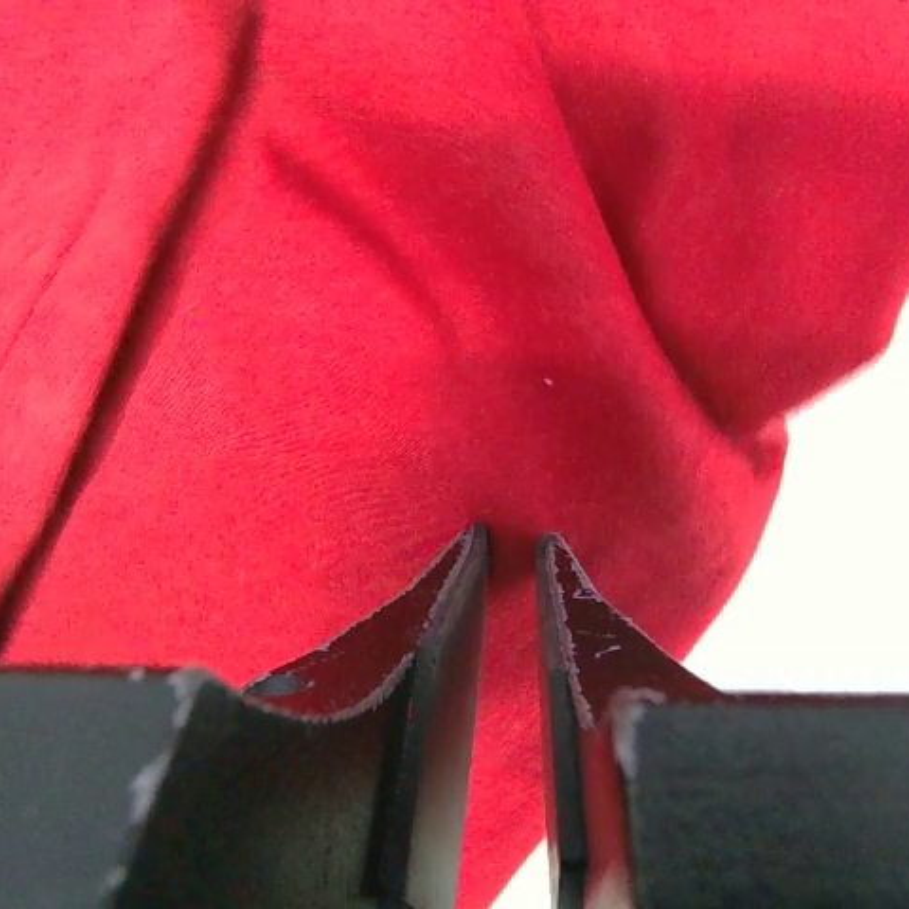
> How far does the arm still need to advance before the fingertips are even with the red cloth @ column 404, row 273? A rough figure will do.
It's 31 millimeters.
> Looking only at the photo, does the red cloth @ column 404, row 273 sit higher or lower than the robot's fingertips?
The red cloth @ column 404, row 273 is higher in the photo.
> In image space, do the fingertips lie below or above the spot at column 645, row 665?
The fingertips appear above the spot at column 645, row 665 in the 2D image.
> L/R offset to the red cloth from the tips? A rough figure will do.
Probably 19 millimeters left.
